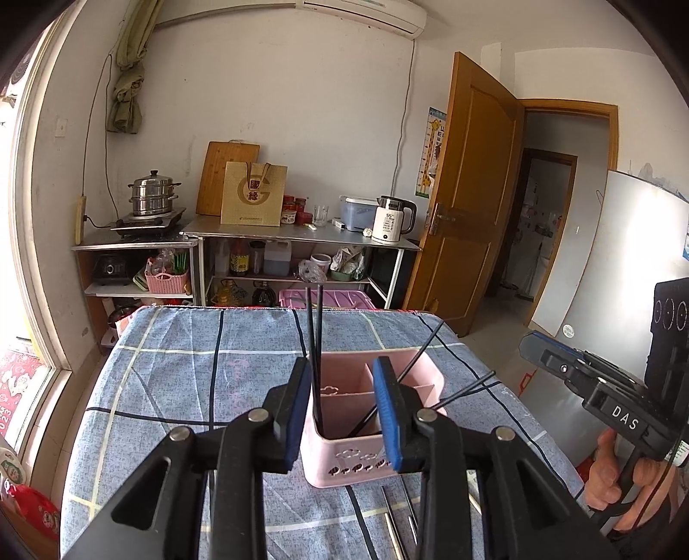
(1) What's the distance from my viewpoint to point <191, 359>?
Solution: 0.401 m.
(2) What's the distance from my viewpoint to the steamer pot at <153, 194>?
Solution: 0.967 m.
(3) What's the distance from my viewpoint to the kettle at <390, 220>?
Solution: 1.261 m.
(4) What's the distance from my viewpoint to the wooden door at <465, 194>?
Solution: 1.342 m.
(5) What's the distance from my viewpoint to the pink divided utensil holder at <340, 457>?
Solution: 0.233 m.
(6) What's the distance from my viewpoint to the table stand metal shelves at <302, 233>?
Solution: 1.269 m.
